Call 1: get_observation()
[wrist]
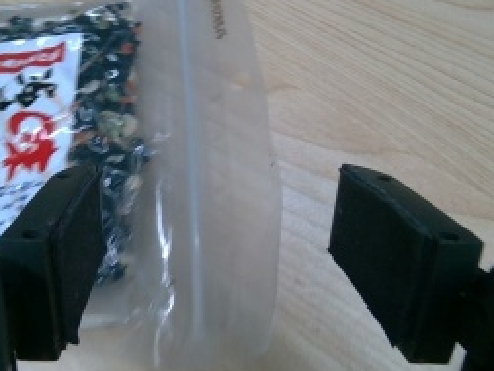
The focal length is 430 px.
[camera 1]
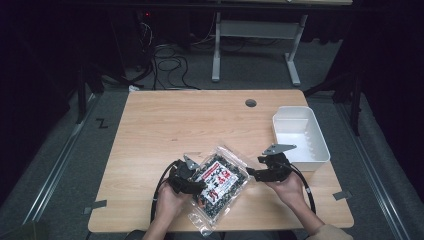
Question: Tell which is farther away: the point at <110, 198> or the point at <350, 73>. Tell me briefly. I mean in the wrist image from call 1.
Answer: The point at <350, 73>, it's more distant.

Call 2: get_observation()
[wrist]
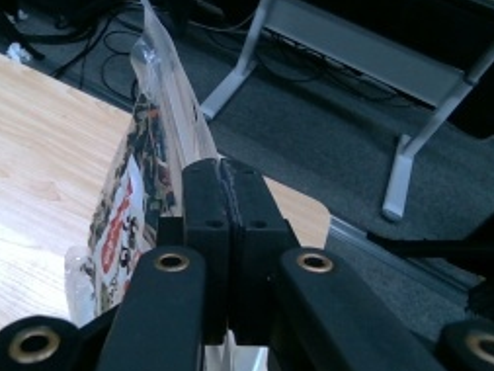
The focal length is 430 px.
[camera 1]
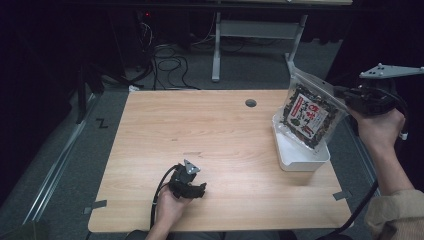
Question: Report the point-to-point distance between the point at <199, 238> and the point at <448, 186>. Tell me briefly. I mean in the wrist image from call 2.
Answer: Looks like 1746 mm.

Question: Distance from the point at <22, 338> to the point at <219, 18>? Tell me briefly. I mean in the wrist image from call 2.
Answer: They're about 2015 mm apart.

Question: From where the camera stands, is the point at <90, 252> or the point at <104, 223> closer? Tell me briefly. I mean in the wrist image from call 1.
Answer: The point at <90, 252> is closest.

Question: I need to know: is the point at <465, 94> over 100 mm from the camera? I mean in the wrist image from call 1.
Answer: yes

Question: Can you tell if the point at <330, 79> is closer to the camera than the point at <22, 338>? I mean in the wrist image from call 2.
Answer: no

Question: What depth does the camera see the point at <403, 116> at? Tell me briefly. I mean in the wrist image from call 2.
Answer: Maybe 1882 mm.

